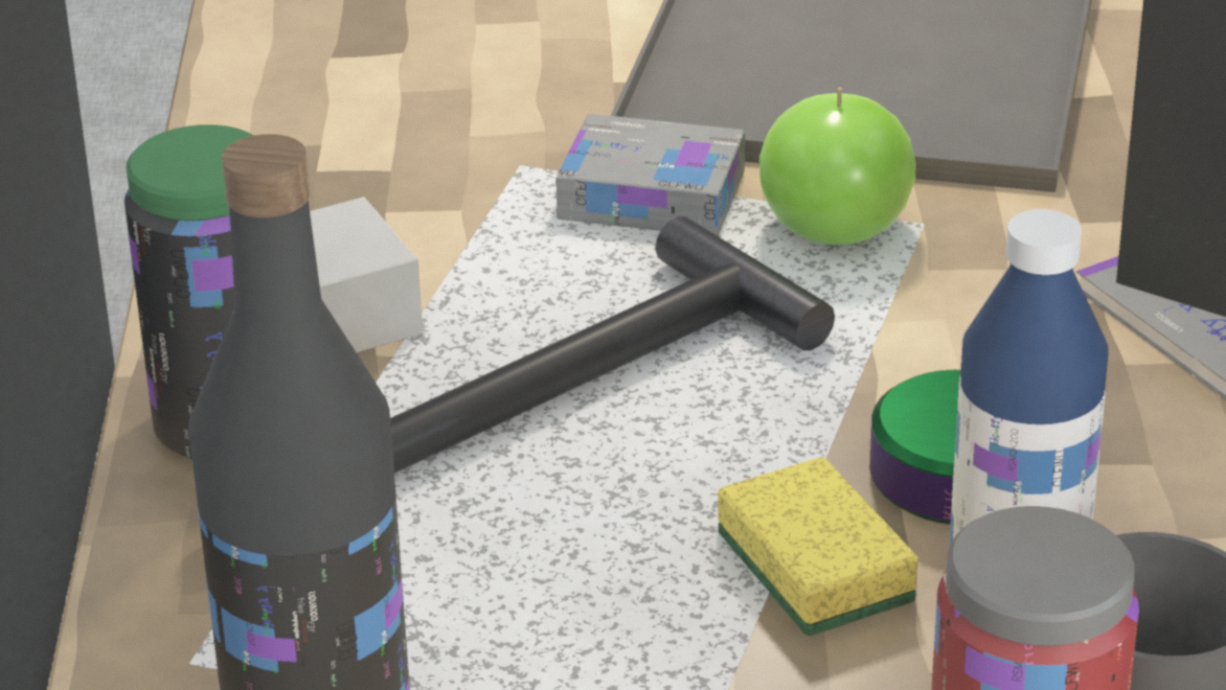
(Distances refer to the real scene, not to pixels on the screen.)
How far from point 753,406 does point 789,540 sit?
143 millimetres

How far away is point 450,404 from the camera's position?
54.20 inches

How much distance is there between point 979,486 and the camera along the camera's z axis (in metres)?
1.232

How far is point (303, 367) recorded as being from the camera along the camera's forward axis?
105.2 centimetres

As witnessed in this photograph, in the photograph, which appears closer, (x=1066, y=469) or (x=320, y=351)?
(x=320, y=351)

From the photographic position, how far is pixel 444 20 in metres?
1.761

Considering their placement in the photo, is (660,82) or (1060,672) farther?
(660,82)

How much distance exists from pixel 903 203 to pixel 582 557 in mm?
311

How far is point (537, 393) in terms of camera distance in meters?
1.401

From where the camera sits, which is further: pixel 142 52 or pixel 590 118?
pixel 142 52

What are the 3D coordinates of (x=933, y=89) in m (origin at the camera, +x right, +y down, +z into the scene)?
(0.186, -0.148, 1.673)

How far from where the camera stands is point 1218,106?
49.50 inches

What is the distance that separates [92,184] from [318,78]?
162.6cm

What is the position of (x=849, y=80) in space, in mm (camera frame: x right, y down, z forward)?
(138, -154, 1683)

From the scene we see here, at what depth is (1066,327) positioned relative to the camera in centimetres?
118.9

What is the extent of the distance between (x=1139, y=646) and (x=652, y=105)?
0.552 meters

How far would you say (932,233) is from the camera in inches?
60.89

